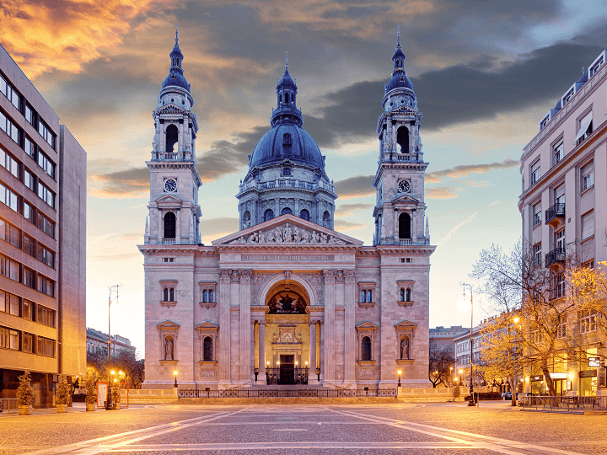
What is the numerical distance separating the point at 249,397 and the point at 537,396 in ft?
114

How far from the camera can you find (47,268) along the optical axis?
61150 millimetres

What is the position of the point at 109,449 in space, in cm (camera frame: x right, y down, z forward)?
(-372, 425, 1527)

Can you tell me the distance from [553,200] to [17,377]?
40408 mm

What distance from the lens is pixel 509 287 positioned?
4998 cm

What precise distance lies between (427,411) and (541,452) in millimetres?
27876

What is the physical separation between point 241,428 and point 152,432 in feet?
9.38

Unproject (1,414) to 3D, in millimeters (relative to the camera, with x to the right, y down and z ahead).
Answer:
(-15263, 9430, 40233)

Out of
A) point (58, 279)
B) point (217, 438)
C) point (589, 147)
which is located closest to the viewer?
point (217, 438)

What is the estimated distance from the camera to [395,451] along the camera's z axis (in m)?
14.4

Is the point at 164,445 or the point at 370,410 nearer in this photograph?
the point at 164,445

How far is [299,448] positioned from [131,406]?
45393 mm

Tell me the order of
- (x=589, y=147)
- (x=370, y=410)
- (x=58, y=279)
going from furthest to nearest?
(x=58, y=279)
(x=589, y=147)
(x=370, y=410)

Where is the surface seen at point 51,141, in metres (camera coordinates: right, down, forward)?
(-20.01, -6.78, 63.21)

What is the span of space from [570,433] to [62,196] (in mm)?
53514

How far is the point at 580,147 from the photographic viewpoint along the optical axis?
52.8m

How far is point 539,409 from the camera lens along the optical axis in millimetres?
44519

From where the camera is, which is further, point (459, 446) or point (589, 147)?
point (589, 147)

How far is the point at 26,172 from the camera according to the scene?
56.6m

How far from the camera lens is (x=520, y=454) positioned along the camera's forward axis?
13694mm

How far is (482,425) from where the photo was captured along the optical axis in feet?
78.2

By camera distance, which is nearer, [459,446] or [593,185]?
[459,446]

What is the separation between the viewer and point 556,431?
20.3 metres
